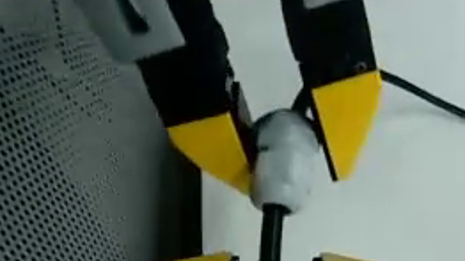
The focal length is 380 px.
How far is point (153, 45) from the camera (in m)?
0.091
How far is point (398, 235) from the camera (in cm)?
21.1
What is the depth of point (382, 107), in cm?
26.6
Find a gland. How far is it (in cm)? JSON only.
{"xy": [283, 164], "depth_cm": 10.4}
